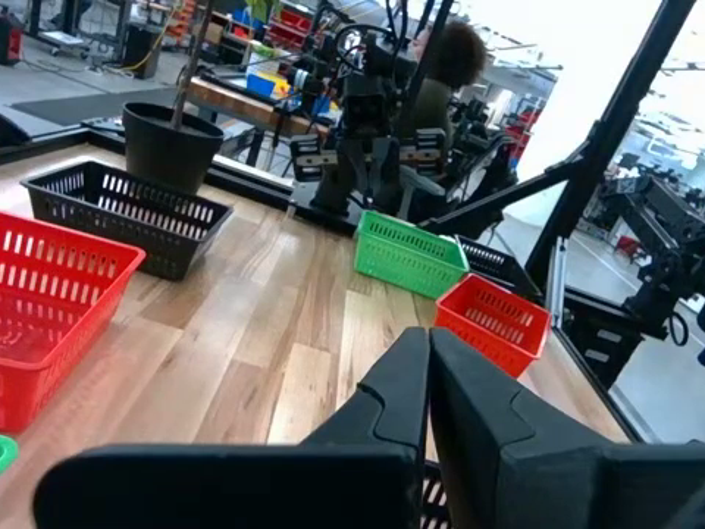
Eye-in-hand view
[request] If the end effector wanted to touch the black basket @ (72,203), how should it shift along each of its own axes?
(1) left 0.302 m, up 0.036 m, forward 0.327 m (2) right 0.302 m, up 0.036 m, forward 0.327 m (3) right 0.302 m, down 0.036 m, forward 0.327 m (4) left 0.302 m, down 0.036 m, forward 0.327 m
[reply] 4
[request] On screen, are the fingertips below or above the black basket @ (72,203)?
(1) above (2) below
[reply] 2
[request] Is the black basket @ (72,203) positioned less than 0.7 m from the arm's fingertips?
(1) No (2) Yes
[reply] 2
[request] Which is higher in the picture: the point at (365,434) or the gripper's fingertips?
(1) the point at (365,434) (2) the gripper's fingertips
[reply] 2
